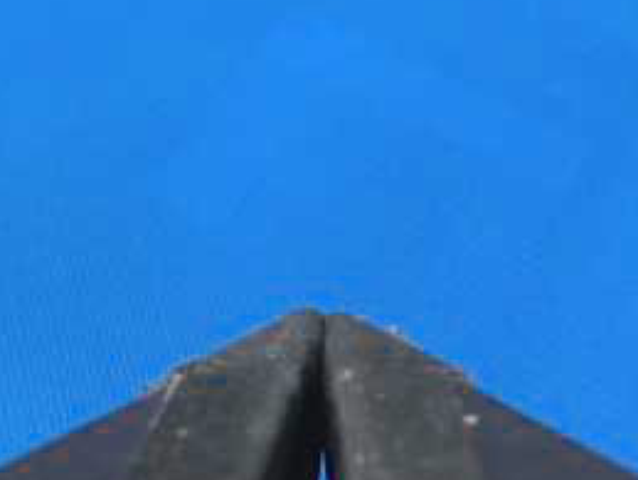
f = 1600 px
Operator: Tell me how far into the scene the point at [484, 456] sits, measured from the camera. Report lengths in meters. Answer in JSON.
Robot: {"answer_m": 0.109}
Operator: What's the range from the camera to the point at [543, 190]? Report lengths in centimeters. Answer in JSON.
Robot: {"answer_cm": 33.3}
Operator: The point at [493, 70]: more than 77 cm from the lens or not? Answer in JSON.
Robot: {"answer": false}
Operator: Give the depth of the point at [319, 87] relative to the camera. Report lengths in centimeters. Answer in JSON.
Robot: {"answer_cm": 34.2}
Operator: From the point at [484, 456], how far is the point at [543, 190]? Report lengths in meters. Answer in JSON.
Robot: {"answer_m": 0.229}
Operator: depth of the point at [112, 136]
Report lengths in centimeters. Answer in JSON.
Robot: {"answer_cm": 31.9}
